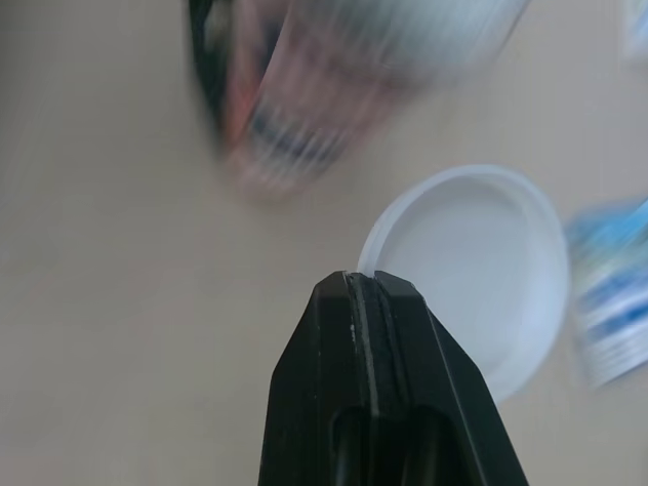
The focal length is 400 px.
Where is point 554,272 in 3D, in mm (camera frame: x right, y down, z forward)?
(81, 10, 139)

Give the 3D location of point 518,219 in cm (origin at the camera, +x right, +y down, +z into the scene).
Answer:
(6.4, -0.8, 13.1)

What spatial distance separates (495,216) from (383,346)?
0.082 meters

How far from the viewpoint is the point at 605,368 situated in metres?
0.295

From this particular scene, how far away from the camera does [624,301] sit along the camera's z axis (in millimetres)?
294

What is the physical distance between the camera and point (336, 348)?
0.064m

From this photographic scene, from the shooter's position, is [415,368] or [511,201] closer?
[415,368]

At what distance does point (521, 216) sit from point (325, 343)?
0.096 m

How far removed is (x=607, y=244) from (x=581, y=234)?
0.025 meters

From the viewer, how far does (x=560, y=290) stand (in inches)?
5.55

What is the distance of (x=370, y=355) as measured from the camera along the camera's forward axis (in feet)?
0.208

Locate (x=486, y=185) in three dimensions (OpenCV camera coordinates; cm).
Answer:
(5.1, -1.8, 12.6)

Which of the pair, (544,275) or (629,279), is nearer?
(544,275)

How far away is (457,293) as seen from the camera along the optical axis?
130mm

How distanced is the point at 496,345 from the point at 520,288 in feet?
0.069

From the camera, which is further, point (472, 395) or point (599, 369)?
point (599, 369)

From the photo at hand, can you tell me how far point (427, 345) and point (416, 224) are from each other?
0.059 meters

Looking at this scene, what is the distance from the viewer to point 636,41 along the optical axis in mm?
352

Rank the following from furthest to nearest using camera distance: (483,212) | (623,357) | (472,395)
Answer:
1. (623,357)
2. (483,212)
3. (472,395)

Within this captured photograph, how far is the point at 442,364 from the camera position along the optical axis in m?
0.063

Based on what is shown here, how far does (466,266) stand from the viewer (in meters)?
0.129

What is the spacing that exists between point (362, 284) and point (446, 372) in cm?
2.4

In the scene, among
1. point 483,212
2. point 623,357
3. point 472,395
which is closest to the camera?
point 472,395
